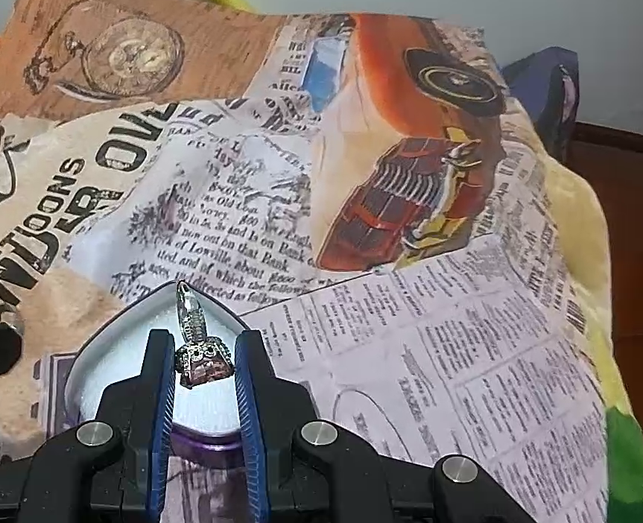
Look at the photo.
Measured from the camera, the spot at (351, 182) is 13.5 in away.
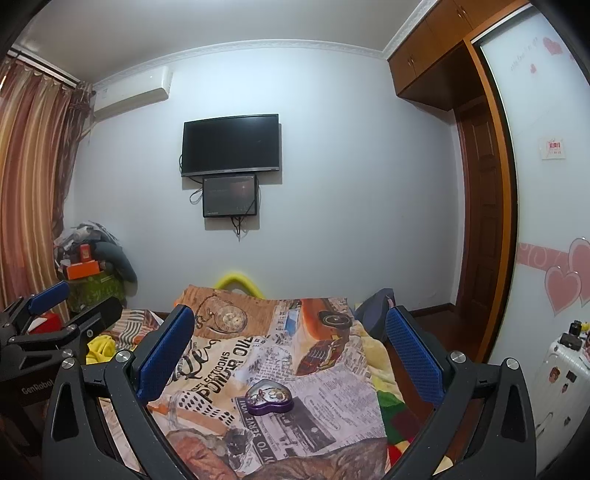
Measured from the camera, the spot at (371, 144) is 64.2 in away.
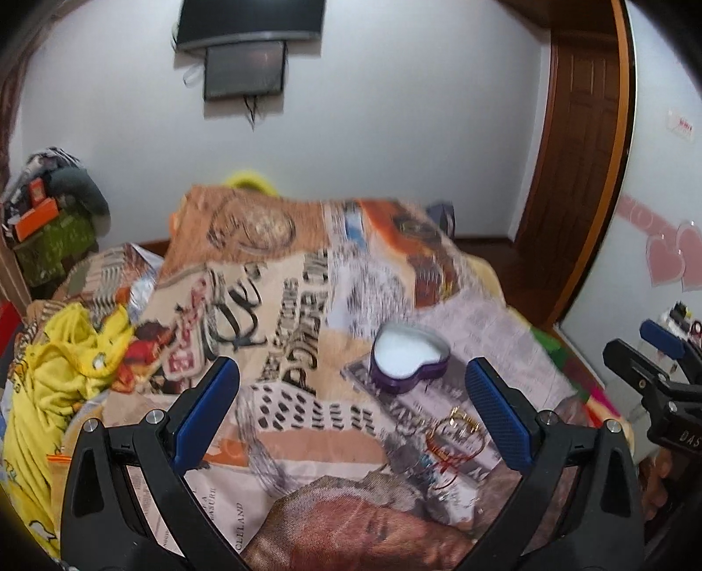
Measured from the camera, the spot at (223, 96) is 37.8 in away.
